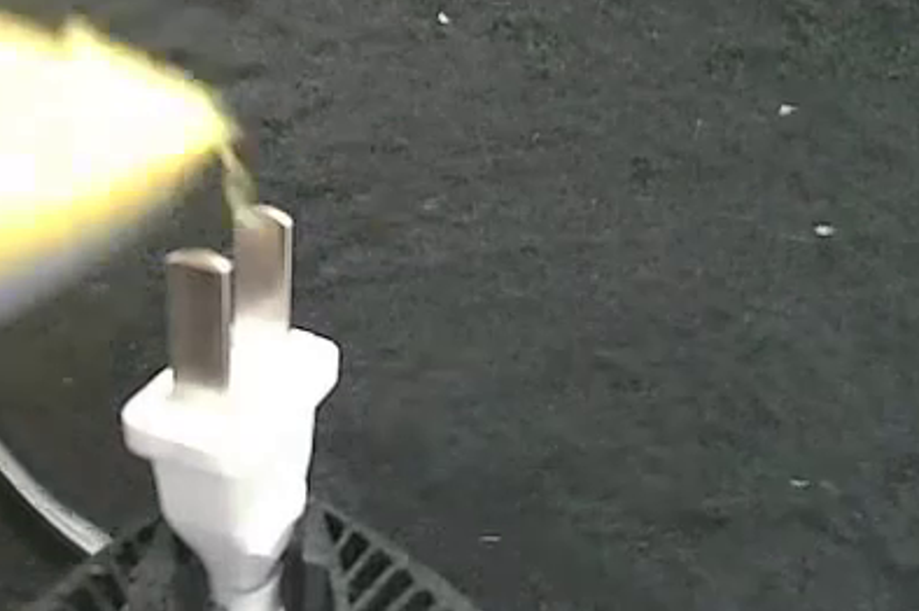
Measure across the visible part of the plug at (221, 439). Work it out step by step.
Physical span ≈ 2.0 cm
Opposite edges: (125, 422), (308, 456)
Span in pixels = sqrt((308 - 125)^2 + (456 - 422)^2) = 186 px
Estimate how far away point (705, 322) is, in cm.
17.6
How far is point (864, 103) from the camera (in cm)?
18.8
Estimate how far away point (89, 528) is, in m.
0.156
